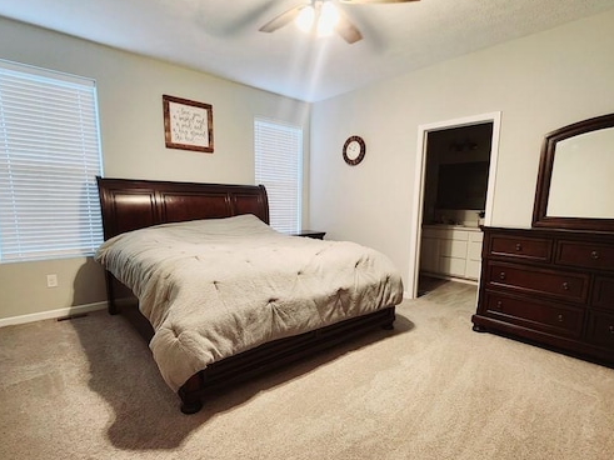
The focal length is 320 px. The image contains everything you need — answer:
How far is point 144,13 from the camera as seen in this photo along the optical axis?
103 inches

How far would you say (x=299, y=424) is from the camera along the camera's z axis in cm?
160

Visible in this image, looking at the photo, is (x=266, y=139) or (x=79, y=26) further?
(x=266, y=139)

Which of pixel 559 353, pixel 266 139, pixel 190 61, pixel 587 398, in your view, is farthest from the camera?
pixel 266 139

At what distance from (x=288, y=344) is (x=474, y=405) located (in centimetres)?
115

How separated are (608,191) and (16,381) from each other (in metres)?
4.38

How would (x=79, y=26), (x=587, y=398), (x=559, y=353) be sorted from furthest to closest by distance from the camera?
(x=79, y=26) > (x=559, y=353) > (x=587, y=398)

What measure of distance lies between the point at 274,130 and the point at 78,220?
2.64 metres

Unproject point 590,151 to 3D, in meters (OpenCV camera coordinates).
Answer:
(2.25, -0.60, 2.60)

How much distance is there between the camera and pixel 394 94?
3.84 metres

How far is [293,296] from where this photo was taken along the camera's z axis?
203cm

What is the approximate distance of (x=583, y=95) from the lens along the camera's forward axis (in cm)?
263

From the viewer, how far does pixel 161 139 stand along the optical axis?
142 inches

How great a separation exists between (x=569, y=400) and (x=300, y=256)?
185 cm

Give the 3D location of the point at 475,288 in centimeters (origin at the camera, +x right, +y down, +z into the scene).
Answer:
(234, 83, 442)

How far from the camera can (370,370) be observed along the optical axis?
2.13m

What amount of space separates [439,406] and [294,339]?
950 mm

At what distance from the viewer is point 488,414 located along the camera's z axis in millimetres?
1694

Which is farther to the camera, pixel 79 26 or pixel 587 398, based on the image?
pixel 79 26

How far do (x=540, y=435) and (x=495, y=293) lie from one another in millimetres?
1360

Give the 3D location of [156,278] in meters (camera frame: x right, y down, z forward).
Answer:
(-0.90, 0.30, 1.89)

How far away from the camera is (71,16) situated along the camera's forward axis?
8.85 feet

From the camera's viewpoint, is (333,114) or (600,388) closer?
(600,388)
